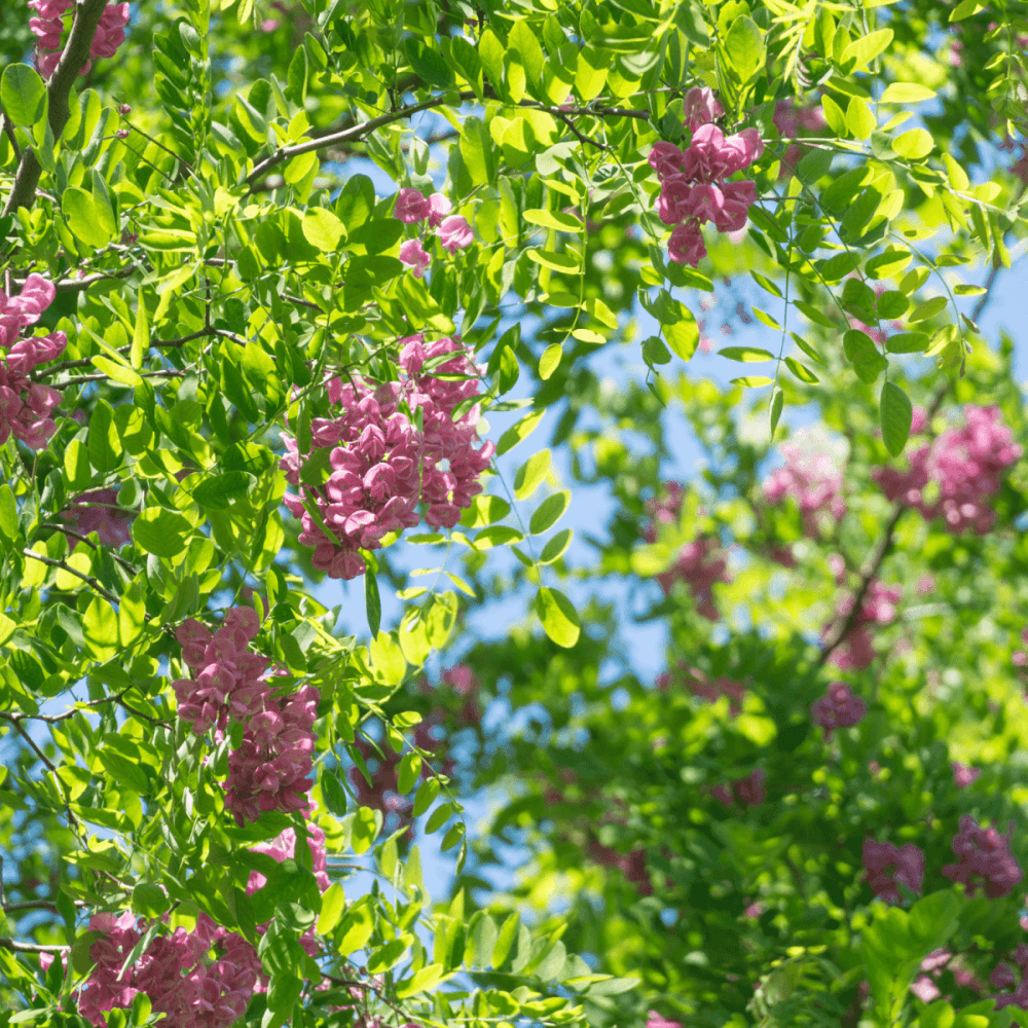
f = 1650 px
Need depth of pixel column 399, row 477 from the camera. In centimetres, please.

98.7 cm.

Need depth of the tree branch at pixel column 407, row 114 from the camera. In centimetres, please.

110.2 cm.

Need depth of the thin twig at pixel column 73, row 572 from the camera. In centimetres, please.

105.2 cm.

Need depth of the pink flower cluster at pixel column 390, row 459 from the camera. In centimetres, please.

98.6 cm.

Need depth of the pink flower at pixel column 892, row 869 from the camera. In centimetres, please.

165.9 cm.

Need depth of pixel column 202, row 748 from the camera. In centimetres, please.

98.0 cm.

